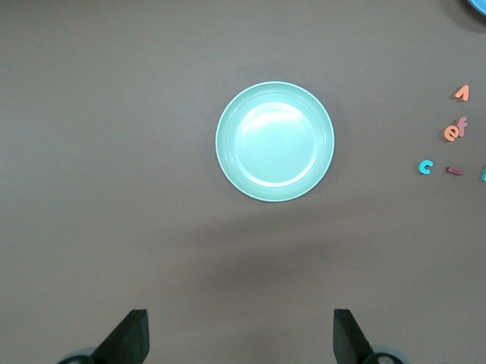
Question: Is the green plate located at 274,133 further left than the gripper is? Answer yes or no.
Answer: No

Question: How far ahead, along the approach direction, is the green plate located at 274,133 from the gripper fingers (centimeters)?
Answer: 38.5cm

